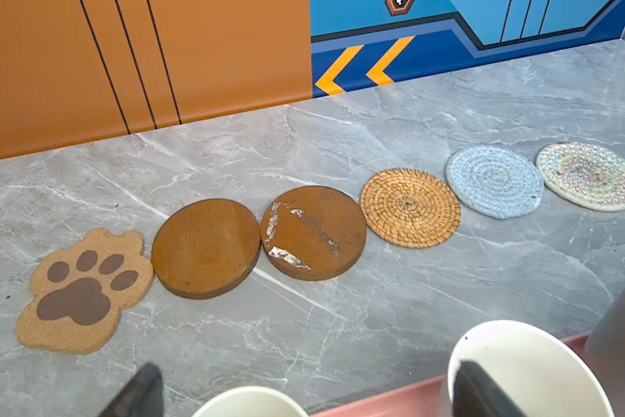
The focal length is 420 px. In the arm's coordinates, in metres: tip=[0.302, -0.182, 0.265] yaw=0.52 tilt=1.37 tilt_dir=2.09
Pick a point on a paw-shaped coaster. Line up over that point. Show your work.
Paw-shaped coaster: at (91, 280)
Where the gripper would land: below the picture
Gap right in the picture ≈ -0.205 m
Gap up in the picture ≈ 0.205 m
Picture right, in the arm's axes = (cos(yaw), sin(yaw)) = (cos(0.52), sin(0.52)) = (0.868, 0.497)
Picture up, in the arm's axes = (-sin(yaw), cos(yaw)) = (-0.497, 0.868)
Move = gap right × picture right + gap up × picture up = -0.205 × (0.868, 0.497) + 0.205 × (-0.497, 0.868) = (-0.280, 0.076) m
Target = tip + move = (0.302, -0.182) + (-0.280, 0.076) = (0.022, -0.106) m
Length of the move = √((-0.280)² + 0.076²) = 0.290 m
Lined up before the move (within 0.02 m)? 0.290 ≥ 0.02, so no
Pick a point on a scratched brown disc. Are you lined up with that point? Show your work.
Scratched brown disc: at (313, 225)
Where the gripper would land: below the picture
Gap right in the picture ≈ 0.009 m
Gap up in the picture ≈ 0.254 m
Picture right, in the arm's axes = (cos(yaw), sin(yaw)) = (cos(0.52), sin(0.52)) = (0.868, 0.497)
Picture up, in the arm's axes = (-sin(yaw), cos(yaw)) = (-0.497, 0.868)
Move = gap right × picture right + gap up × picture up = 0.009 × (0.868, 0.497) + 0.254 × (-0.497, 0.868) = (-0.118, 0.225) m
Target = tip + move = (0.302, -0.182) + (-0.118, 0.225) = (0.184, 0.043) m
Length of the move = √((-0.118)² + 0.225²) = 0.254 m
Lined up (within 0.02 m)? 0.254 ≥ 0.02, so no
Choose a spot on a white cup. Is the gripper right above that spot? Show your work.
White cup: at (548, 382)
Where the gripper would land: below the picture
Gap right in the picture ≈ 0.147 m
Gap up in the picture ≈ 0.075 m
Picture right, in the arm's axes = (cos(yaw), sin(yaw)) = (cos(0.52), sin(0.52)) = (0.868, 0.497)
Picture up, in the arm's axes = (-sin(yaw), cos(yaw)) = (-0.497, 0.868)
Move = gap right × picture right + gap up × picture up = 0.147 × (0.868, 0.497) + 0.075 × (-0.497, 0.868) = (0.090, 0.138) m
Target = tip + move = (0.302, -0.182) + (0.090, 0.138) = (0.392, -0.044) m
Length of the move = √(0.090² + 0.138²) = 0.165 m
Lined up (within 0.02 m)? 0.165 ≥ 0.02, so no
